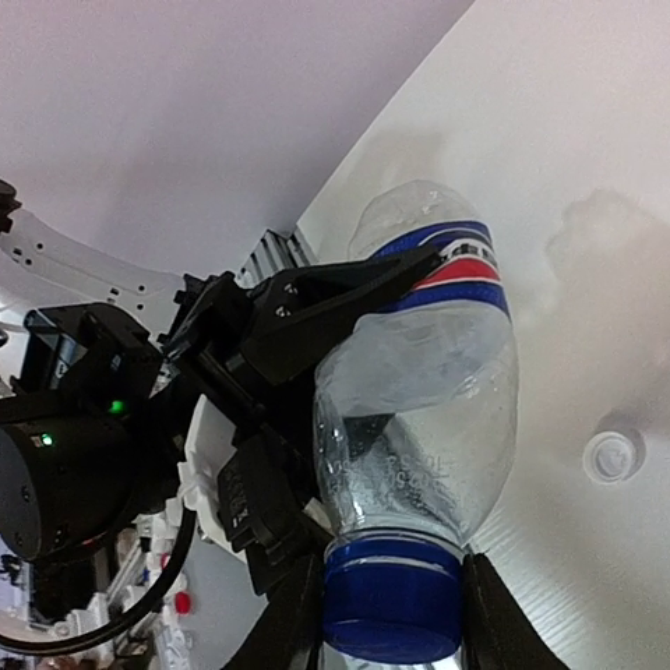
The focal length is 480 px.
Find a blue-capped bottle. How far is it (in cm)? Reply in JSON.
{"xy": [415, 412], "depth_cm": 12.6}
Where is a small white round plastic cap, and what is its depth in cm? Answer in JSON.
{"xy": [613, 457], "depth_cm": 26.0}
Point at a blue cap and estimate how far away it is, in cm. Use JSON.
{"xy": [392, 603], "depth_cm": 7.7}
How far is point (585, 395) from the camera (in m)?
0.289
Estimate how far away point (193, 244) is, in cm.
67.3
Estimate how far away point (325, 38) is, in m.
0.546
